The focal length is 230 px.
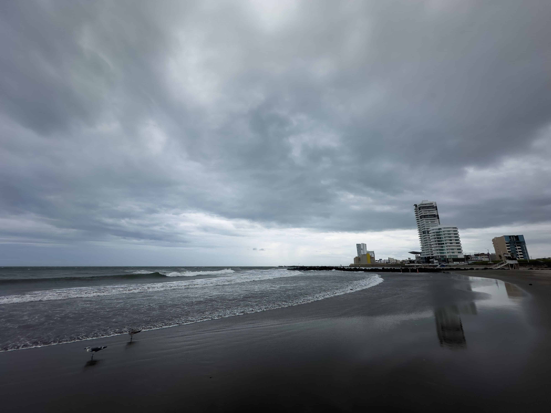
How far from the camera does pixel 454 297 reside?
1435 cm

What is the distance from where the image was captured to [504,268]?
201 feet

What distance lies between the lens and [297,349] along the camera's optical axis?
240 inches

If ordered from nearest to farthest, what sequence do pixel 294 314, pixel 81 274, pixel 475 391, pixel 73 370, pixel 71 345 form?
1. pixel 475 391
2. pixel 73 370
3. pixel 71 345
4. pixel 294 314
5. pixel 81 274

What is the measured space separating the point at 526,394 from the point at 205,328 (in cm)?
807

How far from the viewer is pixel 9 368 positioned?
5.48 meters

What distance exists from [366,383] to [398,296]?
44.6ft

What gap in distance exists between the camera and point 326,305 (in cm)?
1238

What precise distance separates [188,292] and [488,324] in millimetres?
18740

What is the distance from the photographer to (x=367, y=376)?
14.6ft

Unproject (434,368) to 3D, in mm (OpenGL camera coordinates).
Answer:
(3178, -3235, -4688)

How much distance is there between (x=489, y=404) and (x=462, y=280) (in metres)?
33.9

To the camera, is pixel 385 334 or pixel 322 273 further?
pixel 322 273

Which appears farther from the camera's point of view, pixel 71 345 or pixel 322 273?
pixel 322 273

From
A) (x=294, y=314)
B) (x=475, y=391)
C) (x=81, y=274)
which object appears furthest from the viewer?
(x=81, y=274)

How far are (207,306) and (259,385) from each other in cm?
939

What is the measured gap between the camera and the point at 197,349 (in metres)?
6.32

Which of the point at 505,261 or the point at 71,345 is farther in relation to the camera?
the point at 505,261

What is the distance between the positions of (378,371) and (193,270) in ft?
261

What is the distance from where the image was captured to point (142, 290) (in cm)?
2130

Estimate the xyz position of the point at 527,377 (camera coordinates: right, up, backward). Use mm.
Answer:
(4506, -3066, -4199)

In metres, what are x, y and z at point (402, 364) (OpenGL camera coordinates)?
(2.66, -3.31, -4.93)

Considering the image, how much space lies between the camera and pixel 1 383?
4773 millimetres
